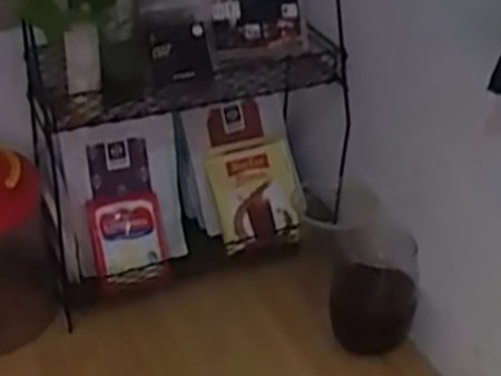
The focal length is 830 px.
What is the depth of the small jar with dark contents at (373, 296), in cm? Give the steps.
Edge pixels: (374, 220), (373, 355)
Real size ≈ 13.2 cm
Size in the image = sqrt((374 - 373)^2 + (355 - 220)^2) = 135 px
Distance = focal length * real size / size in the image = 830 * 13.2 / 135 = 81.2 cm
